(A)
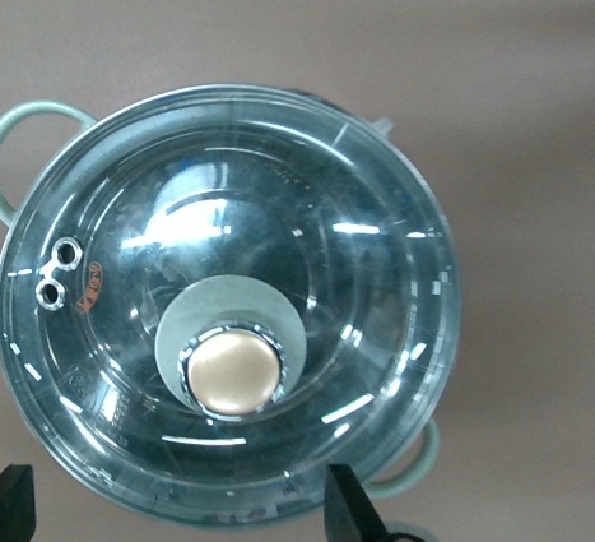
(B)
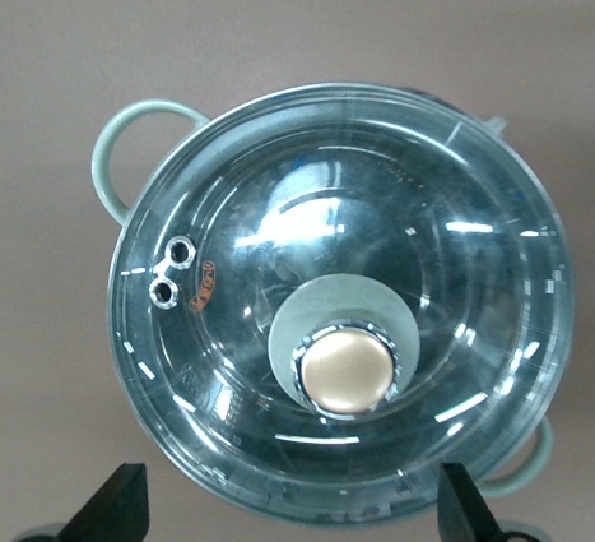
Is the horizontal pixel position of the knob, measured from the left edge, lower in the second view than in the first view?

no

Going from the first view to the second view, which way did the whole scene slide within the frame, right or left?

right

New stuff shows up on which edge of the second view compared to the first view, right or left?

left

